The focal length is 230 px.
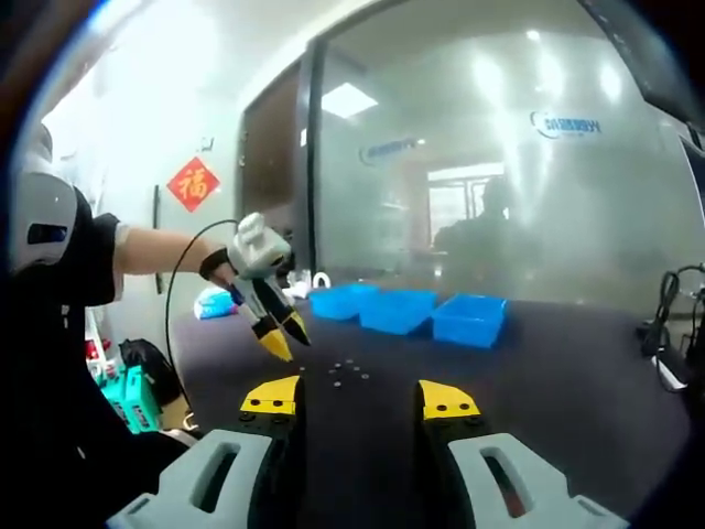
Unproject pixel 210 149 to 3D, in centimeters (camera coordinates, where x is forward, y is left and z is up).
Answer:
(136.7, 122.7, 97.5)

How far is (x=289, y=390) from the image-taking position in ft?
0.277

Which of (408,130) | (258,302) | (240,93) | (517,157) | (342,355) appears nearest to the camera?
(258,302)

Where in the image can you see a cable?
[662, 316]

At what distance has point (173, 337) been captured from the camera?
387 millimetres

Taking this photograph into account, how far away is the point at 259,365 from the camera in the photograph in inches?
12.47

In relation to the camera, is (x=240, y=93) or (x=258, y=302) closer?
(x=258, y=302)

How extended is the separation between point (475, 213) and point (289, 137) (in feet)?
3.866

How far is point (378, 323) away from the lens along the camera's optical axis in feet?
1.504

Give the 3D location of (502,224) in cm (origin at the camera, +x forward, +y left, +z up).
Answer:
(57.8, -39.3, 13.7)

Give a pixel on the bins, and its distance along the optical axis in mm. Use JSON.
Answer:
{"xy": [399, 311], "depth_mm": 425}

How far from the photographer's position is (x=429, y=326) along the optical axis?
463 mm

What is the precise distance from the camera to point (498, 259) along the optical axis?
602mm

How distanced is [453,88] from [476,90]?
0.274ft

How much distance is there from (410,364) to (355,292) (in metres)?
0.388

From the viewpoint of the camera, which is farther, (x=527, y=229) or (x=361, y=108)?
(x=361, y=108)

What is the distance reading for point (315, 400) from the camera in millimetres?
237

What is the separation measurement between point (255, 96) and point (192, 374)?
2028 mm

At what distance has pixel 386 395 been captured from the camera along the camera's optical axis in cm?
24.6

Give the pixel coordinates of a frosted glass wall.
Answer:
(496, 165)
